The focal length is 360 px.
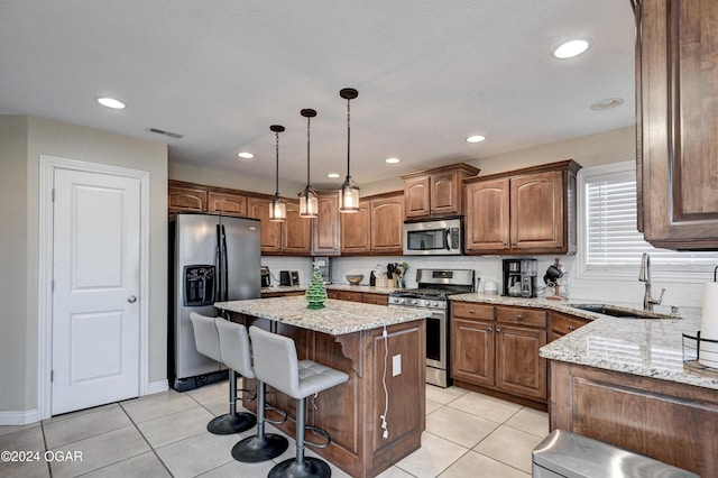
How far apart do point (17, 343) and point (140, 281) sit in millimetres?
997

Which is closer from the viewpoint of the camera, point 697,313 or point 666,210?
point 666,210

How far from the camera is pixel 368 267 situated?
571cm

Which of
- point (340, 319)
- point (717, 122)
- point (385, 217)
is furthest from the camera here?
point (385, 217)

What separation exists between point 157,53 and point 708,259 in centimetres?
424

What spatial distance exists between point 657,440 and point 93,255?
411cm

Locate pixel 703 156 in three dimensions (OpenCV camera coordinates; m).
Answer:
(1.00, -0.24, 1.06)

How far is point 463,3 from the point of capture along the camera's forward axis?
67.8 inches

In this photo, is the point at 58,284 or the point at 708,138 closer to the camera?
the point at 708,138

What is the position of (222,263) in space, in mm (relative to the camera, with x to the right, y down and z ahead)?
(-1502, 266, 4020)

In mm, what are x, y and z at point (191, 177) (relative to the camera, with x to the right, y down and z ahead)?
(-2190, -798, 4762)

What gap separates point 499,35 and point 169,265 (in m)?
3.72

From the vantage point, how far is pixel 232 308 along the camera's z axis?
2.94 m

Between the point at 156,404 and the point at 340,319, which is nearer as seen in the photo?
the point at 340,319

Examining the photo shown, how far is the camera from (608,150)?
3.46m

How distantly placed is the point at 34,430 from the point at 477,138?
4.57 metres

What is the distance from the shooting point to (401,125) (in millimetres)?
3295

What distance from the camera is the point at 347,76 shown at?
242 centimetres

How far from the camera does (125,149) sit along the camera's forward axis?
356 cm

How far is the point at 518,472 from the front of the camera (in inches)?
89.7

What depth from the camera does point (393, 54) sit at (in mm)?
2154

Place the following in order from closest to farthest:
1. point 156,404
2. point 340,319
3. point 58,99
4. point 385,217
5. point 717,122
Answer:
1. point 717,122
2. point 340,319
3. point 58,99
4. point 156,404
5. point 385,217

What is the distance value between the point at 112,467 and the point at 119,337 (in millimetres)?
1431
